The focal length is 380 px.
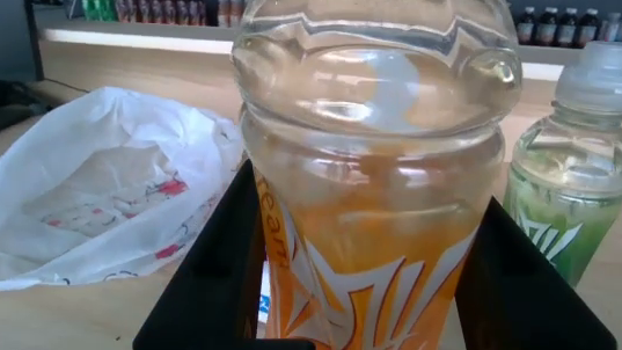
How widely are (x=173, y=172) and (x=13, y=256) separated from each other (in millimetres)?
211

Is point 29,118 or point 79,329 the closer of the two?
point 79,329

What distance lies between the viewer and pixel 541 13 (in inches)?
66.88

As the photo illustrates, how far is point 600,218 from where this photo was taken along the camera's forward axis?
8.62 inches

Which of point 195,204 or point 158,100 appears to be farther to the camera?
point 158,100

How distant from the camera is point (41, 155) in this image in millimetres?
498

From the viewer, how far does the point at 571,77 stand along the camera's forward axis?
0.713ft

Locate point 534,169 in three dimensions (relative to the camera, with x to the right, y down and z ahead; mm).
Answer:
(141, -3, 234)

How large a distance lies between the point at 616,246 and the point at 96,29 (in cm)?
84.4

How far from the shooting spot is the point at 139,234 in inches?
15.21

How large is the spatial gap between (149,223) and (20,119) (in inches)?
23.12

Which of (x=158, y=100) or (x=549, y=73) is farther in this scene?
(x=158, y=100)

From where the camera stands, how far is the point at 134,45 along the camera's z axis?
636mm

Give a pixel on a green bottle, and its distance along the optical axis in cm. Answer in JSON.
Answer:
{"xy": [569, 210], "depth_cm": 22.5}

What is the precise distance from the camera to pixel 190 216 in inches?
16.41

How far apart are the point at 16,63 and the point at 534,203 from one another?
781 millimetres

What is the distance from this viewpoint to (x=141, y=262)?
0.378 meters

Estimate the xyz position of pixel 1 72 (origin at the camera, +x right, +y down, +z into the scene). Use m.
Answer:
(-0.519, -0.173, 0.660)
